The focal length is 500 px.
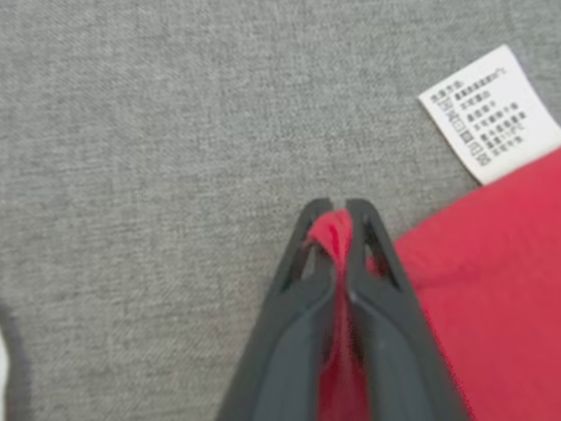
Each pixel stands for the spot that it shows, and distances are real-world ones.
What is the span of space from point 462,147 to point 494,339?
1.62 inches

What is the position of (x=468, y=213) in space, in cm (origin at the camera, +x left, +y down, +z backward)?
(-3.9, 0.1, -10.3)

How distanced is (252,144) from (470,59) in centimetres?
5.6

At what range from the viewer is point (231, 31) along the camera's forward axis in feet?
0.39

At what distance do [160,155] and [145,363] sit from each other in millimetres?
42

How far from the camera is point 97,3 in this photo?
123mm

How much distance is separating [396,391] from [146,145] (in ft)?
0.25

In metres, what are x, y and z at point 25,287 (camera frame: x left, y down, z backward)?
(0.051, 0.015, -0.111)

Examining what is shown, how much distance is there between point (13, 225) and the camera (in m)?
0.11

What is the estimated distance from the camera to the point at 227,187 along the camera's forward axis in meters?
0.11

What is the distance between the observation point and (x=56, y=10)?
0.12m

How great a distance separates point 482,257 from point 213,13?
84 millimetres

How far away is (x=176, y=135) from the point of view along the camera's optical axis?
115mm

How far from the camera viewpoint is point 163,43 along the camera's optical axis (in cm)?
12.0

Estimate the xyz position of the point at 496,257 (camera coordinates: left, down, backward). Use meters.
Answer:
(-0.045, 0.010, -0.101)

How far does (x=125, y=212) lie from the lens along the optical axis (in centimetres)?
11.3

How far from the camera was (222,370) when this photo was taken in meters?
0.11

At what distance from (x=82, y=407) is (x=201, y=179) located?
49 mm
